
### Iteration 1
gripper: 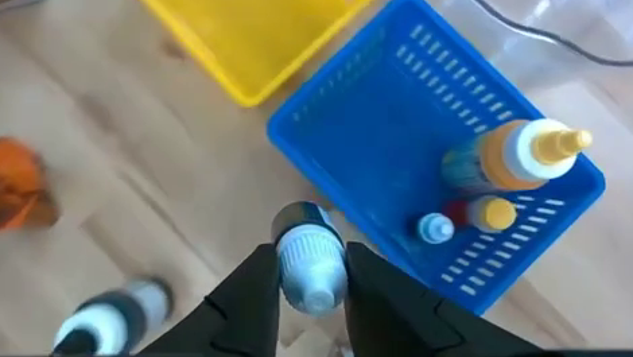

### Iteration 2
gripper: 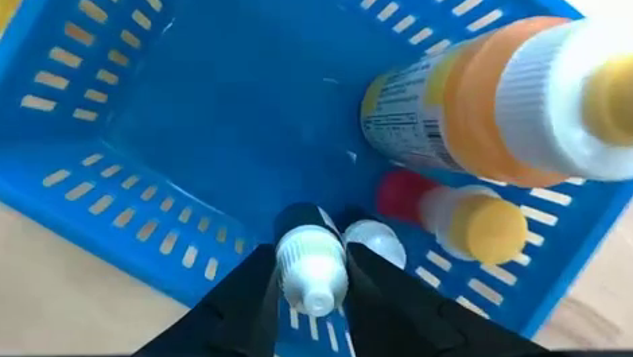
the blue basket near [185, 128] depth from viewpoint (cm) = 15
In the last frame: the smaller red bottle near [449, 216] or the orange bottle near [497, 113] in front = orange bottle
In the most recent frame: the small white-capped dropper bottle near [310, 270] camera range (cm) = 9

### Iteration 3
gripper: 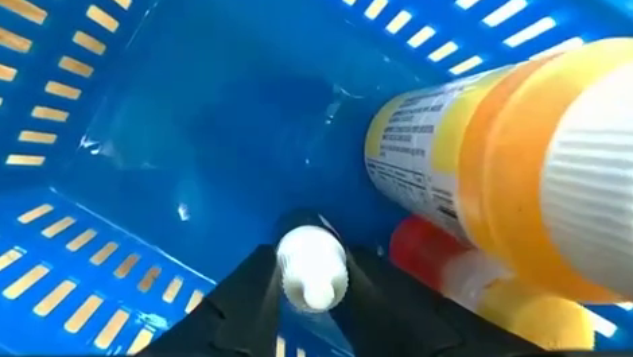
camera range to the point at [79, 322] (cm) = 9
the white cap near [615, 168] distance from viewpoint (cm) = 5
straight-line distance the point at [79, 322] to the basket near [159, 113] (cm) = 6
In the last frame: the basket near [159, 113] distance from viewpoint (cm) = 12

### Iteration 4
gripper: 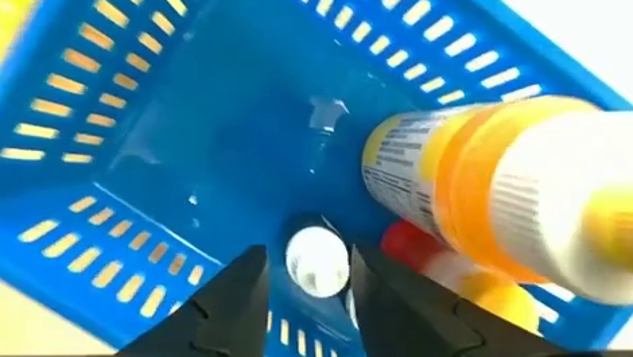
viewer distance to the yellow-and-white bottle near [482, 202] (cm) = 8

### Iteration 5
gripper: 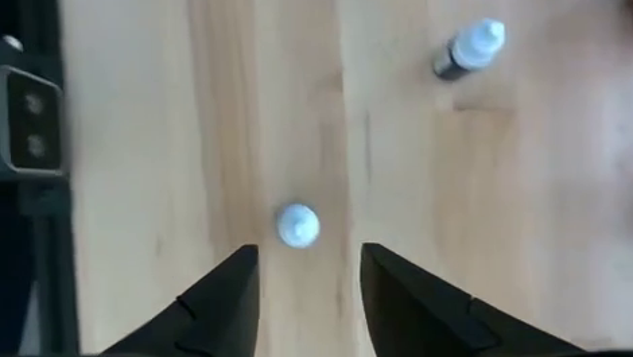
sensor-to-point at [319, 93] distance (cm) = 22
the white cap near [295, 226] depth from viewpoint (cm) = 20
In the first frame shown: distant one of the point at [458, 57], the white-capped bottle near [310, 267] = point at [458, 57]
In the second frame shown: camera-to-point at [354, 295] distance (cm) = 10

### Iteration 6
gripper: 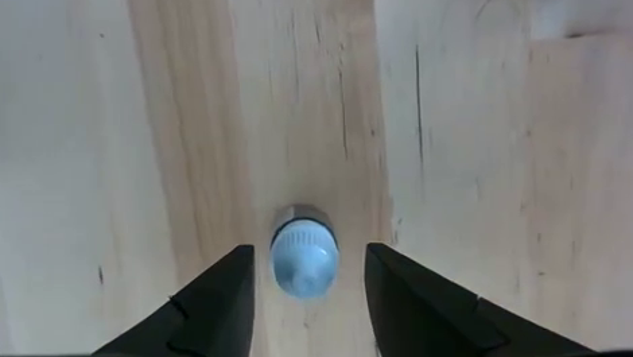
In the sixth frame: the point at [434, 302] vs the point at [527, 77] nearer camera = point at [434, 302]
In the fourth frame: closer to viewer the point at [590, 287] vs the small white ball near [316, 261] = point at [590, 287]
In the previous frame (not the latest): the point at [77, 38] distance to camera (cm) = 21
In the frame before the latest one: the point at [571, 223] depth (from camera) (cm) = 24
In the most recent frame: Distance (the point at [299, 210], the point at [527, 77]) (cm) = 8
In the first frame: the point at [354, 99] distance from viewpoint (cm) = 30
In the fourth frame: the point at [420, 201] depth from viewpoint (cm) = 11
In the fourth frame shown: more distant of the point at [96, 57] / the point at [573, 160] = point at [96, 57]
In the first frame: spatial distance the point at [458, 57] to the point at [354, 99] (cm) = 7
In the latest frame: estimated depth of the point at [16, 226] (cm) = 14
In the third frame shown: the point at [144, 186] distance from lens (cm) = 13
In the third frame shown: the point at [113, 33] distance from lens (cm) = 11
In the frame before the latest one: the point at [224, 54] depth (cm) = 22
